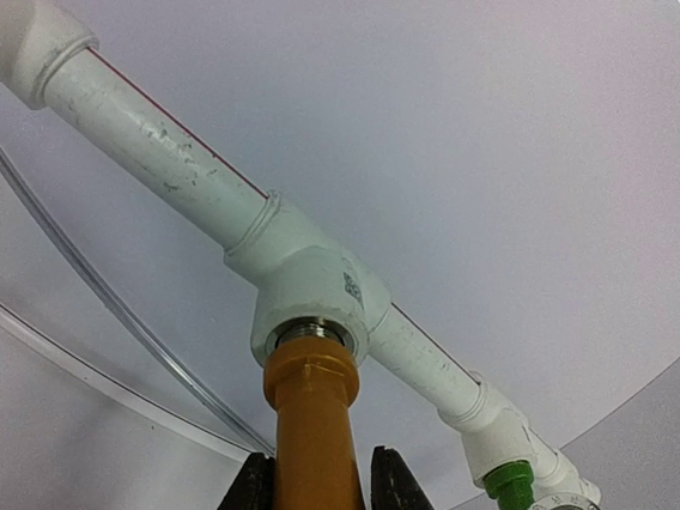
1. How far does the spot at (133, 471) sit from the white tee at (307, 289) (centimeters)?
About 43.5 cm
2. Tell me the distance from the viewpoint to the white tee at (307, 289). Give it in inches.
About 4.8 in
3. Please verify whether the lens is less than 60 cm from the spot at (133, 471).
Yes
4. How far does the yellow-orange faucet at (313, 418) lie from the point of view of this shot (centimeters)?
About 8.6 cm
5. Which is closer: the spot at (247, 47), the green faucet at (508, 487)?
The green faucet at (508, 487)
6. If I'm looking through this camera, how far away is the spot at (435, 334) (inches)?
About 21.3 in
